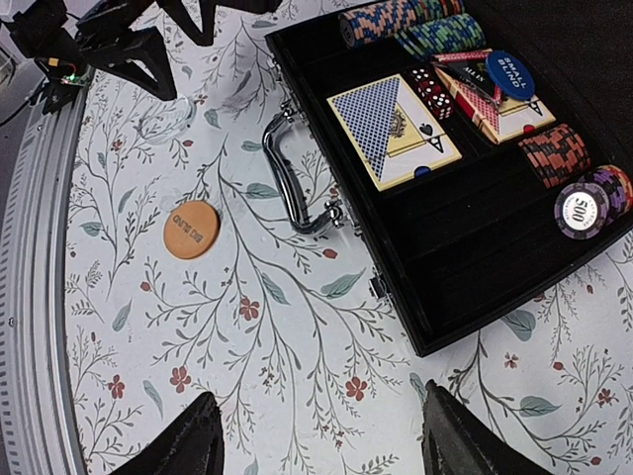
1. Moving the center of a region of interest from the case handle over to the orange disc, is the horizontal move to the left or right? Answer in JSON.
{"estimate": "left"}
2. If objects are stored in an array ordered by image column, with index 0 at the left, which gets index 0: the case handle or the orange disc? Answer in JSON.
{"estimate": "the orange disc"}
